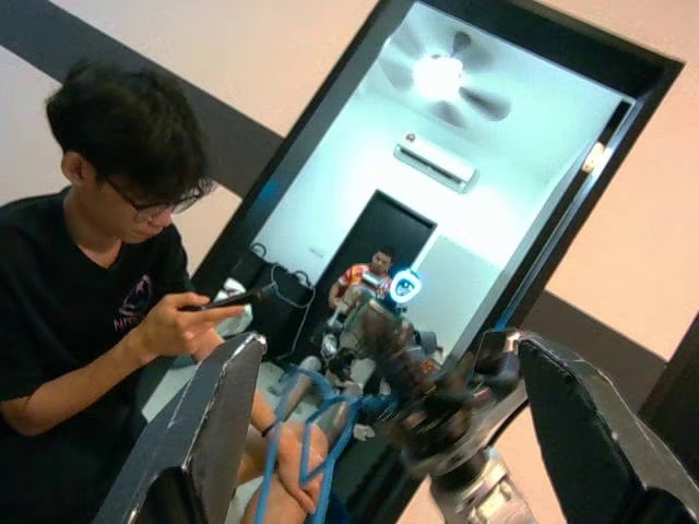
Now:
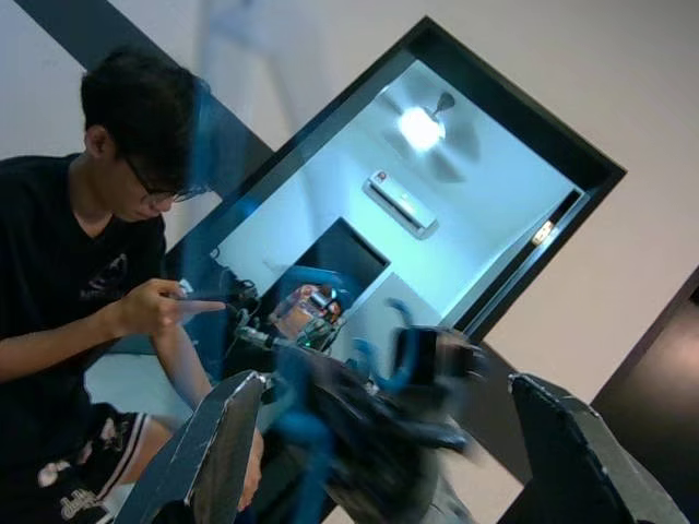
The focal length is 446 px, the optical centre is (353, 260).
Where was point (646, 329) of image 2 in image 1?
out of view
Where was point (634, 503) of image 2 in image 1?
on the gripper
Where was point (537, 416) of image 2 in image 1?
on the gripper
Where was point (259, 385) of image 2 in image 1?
on the gripper
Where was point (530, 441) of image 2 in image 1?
on the gripper
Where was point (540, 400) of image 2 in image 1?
on the gripper
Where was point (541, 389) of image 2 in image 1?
on the gripper
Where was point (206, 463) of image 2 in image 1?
on the gripper
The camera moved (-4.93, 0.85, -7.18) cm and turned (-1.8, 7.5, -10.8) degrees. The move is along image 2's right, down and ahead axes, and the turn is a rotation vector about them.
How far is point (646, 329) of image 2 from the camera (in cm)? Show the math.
In image 1: out of view, so can't triangulate
Estimated depth ≈ 112.2 cm
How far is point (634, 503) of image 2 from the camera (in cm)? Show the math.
In image 1: it moves with the camera, so can't triangulate
Estimated depth ≈ 6.8 cm
